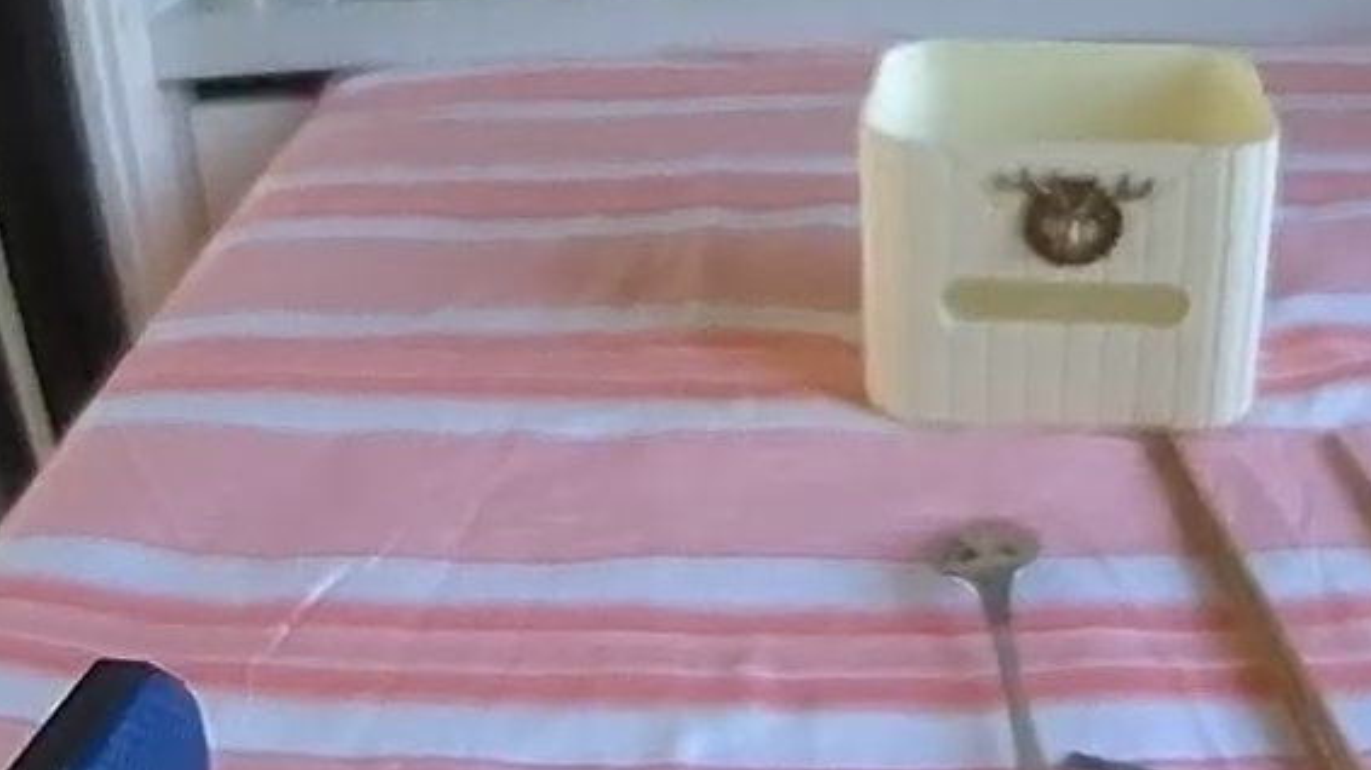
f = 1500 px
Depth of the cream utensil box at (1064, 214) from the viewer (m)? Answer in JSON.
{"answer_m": 0.552}
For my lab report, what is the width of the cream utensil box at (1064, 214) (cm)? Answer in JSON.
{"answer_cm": 15.5}
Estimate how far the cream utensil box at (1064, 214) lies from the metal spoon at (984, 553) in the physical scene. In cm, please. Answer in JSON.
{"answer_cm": 13.0}
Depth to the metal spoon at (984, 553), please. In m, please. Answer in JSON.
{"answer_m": 0.516}
